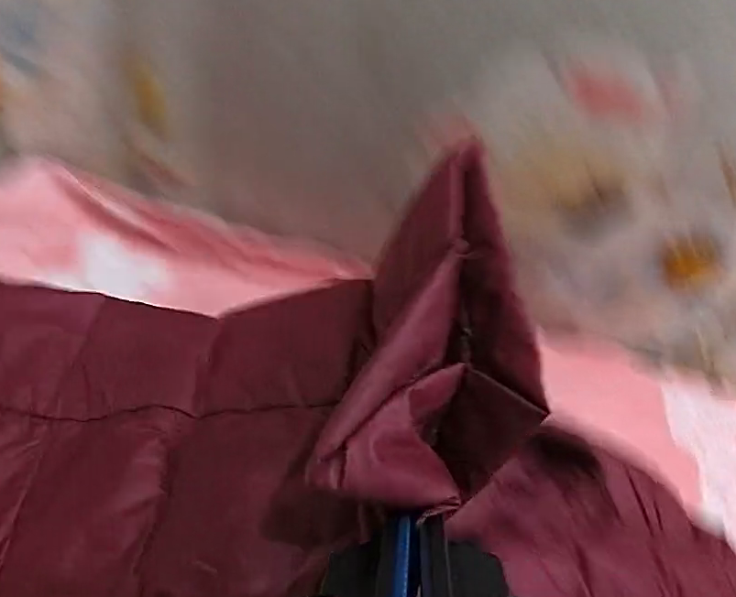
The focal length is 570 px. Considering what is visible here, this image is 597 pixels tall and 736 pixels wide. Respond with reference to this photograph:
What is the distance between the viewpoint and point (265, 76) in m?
0.370

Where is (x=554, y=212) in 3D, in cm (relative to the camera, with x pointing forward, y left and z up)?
(40.3, -13.8, 6.6)

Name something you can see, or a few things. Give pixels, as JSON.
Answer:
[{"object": "sleeve", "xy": [48, 456]}]

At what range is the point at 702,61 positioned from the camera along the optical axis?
306 mm

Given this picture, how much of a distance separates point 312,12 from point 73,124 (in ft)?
0.772

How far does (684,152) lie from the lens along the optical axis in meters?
0.353

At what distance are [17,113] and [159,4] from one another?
0.185m

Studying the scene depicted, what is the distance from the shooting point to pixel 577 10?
30.0cm

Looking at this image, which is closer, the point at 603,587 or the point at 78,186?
the point at 603,587

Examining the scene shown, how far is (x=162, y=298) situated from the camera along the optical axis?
16.64 inches

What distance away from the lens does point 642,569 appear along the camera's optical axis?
288 millimetres

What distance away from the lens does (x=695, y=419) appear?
476 mm

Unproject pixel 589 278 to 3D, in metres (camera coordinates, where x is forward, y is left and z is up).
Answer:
(0.449, -0.185, 0.019)

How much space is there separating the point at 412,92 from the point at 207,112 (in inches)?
6.10

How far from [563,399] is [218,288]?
300 millimetres

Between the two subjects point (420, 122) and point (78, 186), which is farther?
point (78, 186)

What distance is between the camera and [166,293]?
0.427 meters

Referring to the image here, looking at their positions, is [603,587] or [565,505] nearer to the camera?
[603,587]
